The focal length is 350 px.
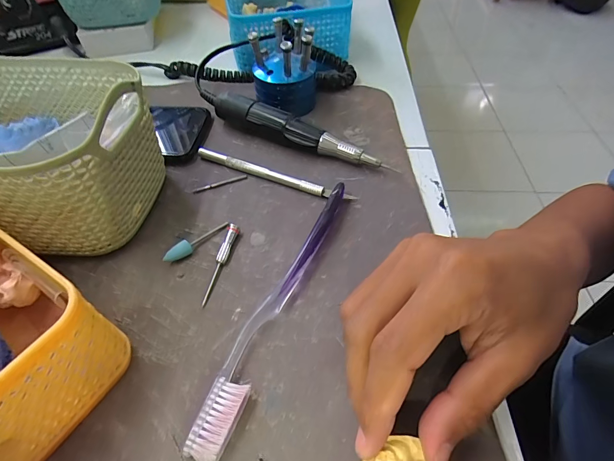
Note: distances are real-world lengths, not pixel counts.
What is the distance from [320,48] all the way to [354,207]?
8.51 inches

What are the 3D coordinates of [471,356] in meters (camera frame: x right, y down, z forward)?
(0.077, 0.058, 0.162)

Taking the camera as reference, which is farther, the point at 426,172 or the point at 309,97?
the point at 309,97

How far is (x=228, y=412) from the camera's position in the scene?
16.5 cm

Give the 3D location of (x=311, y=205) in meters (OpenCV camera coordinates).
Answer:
(0.003, -0.019, 0.265)

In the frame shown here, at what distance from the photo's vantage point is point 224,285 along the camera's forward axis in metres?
0.22

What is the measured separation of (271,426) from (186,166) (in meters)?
0.21

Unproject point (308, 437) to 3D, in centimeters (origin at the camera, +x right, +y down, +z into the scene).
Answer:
(0.1, 9.9, 16.7)

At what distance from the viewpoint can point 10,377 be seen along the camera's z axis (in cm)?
12.8

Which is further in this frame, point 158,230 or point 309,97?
point 309,97

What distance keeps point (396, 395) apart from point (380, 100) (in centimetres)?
29.6

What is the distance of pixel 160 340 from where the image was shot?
7.84 inches

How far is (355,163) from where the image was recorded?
287 millimetres

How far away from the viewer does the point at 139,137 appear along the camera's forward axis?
225 mm

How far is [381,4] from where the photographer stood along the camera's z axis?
0.58 meters

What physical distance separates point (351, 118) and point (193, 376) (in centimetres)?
25.9

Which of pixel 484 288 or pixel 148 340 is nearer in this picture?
pixel 484 288

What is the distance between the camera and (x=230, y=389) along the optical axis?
172 millimetres

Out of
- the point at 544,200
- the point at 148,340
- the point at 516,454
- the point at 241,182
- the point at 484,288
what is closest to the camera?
the point at 484,288

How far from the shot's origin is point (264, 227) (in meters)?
0.25

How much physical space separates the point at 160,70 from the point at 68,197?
26.0 cm

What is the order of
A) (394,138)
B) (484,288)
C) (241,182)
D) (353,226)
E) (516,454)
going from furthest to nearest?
1. (394,138)
2. (241,182)
3. (353,226)
4. (516,454)
5. (484,288)

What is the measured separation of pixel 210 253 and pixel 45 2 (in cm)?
40.2
